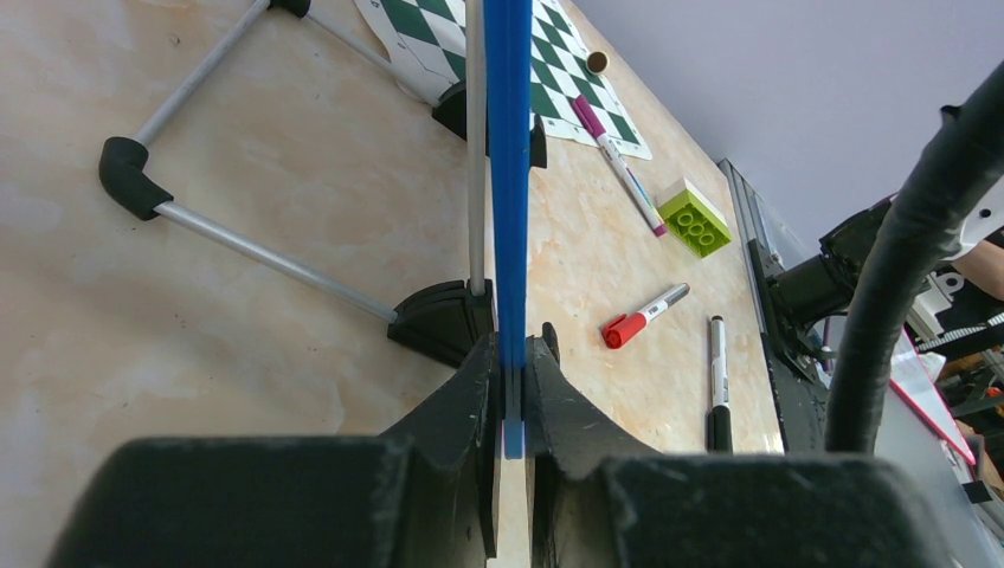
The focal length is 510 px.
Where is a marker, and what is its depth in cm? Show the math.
Location: (580, 105)
Edges: (575, 98), (662, 233)
Size in the image = √((662 - 575)² + (233 - 98)²) = 161 px
Real size ≈ 14.2 cm
Distance = focal length · real size / size in the image = 510 · 14.2 / 161 = 45.0 cm
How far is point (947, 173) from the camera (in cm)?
6.7
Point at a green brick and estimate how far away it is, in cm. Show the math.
Location: (695, 219)
Edges: (678, 236), (711, 203)
Size in the image = √((711 - 678)² + (236 - 203)²) = 47 px
Real size ≈ 4.0 cm
Distance = focal length · real size / size in the image = 510 · 4.0 / 47 = 43.4 cm
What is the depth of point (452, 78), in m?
0.324
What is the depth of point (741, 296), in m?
0.511
